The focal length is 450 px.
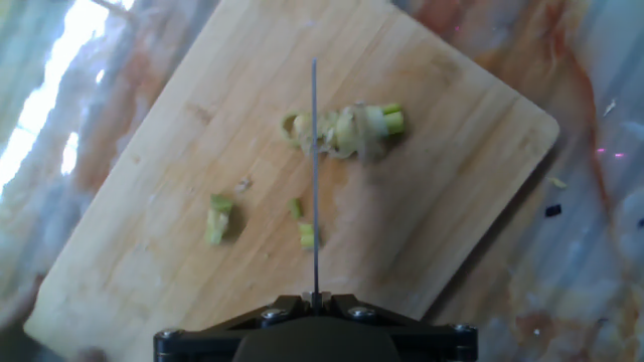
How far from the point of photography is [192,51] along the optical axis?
30.6cm

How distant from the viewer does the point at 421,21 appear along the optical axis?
0.316m

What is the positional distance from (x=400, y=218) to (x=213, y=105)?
14.9cm

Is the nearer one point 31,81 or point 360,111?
point 360,111

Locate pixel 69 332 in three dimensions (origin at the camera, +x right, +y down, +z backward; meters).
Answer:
(-0.183, 0.111, -0.327)

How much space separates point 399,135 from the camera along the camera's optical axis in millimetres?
307

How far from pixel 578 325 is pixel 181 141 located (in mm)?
312

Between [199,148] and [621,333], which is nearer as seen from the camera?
[199,148]

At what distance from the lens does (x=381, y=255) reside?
0.315m

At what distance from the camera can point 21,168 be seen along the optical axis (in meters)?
0.336

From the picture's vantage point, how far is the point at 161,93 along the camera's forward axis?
0.327 meters

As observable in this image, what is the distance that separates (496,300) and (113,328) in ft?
0.907

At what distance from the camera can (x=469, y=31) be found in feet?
1.034

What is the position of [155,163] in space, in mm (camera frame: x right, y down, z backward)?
(-117, -9, -314)

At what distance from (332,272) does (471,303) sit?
0.349 feet

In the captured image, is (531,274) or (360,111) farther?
(531,274)

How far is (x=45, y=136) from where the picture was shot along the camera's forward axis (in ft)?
1.093

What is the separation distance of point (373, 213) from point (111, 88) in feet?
0.682

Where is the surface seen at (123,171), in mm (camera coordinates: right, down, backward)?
(-139, -4, -315)

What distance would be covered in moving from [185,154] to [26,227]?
0.140m

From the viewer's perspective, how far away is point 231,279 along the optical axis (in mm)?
319
